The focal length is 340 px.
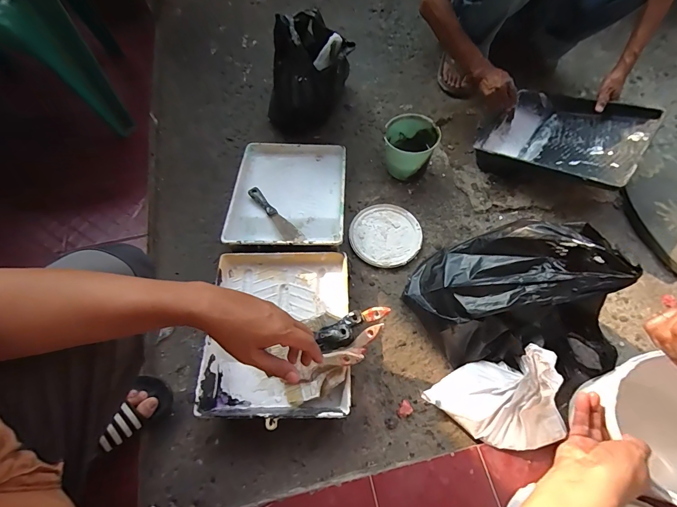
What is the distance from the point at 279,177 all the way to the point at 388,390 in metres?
0.632

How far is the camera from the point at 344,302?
791 mm

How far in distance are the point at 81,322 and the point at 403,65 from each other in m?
1.240

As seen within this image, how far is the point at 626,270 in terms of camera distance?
0.564 m

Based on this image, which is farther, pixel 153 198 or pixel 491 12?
pixel 153 198

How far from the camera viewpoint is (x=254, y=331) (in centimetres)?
37.9

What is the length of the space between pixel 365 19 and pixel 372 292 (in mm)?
1135

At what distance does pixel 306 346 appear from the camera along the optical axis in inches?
16.37

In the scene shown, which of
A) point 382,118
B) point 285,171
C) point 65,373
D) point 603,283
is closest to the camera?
point 65,373

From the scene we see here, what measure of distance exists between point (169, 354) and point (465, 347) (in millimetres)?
648

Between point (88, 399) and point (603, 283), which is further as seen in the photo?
point (603, 283)

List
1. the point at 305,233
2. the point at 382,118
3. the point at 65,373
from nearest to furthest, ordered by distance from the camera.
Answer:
the point at 65,373 < the point at 305,233 < the point at 382,118

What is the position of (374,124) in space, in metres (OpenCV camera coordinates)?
(0.114, -0.407, 1.084)

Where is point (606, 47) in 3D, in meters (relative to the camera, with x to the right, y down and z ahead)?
(0.930, -0.717, 1.197)

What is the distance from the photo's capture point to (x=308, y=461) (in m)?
0.668

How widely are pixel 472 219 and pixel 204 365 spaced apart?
0.725 meters

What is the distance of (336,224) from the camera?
891 mm

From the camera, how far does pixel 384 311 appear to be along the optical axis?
66.8 centimetres

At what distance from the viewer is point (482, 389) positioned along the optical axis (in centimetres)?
64.2

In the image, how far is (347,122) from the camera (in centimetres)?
106.8

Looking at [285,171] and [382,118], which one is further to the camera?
[382,118]

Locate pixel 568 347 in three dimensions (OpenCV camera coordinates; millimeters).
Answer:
(469, 191, 703)

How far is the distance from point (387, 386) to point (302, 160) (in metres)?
0.661
